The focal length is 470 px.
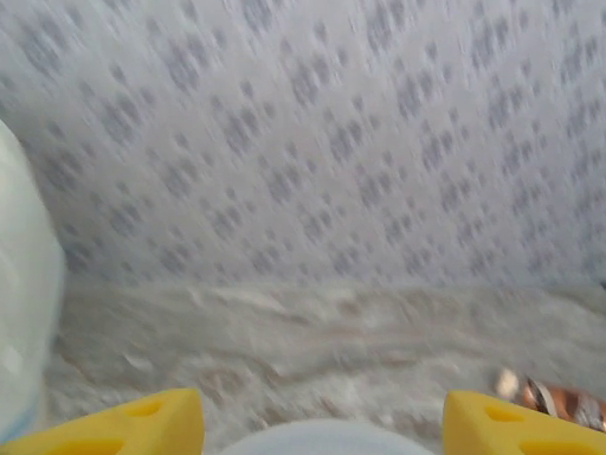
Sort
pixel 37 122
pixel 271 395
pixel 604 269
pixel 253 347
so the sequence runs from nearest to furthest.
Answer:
pixel 37 122 → pixel 271 395 → pixel 253 347 → pixel 604 269

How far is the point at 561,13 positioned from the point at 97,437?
54.1cm

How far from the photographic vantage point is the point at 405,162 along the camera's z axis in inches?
21.81

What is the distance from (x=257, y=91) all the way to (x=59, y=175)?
221 millimetres

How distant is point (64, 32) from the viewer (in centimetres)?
39.1

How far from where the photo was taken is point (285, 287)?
0.645 m

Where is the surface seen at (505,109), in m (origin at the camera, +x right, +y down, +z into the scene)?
(0.232, -0.134, 0.526)

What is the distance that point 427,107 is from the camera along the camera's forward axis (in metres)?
0.505

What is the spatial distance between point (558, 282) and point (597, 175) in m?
0.233

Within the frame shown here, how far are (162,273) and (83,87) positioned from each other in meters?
0.262

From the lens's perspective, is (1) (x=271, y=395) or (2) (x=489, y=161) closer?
(1) (x=271, y=395)

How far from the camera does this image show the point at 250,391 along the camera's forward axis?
0.520 metres

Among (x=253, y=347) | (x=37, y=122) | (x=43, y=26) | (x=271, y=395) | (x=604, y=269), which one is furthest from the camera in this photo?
(x=604, y=269)

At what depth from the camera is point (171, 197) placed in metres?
0.527

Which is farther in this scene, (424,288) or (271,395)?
(424,288)

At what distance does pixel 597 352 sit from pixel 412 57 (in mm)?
539

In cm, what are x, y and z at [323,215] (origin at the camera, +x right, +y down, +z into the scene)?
(2.6, -1.5, 59.0)

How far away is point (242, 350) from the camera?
21.94 inches

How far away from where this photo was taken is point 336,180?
55.4cm

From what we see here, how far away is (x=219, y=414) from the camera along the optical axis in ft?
1.622

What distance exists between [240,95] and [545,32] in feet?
1.032

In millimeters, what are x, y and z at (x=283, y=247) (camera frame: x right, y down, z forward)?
(-26, 26, 617)

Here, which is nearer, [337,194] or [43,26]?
[43,26]
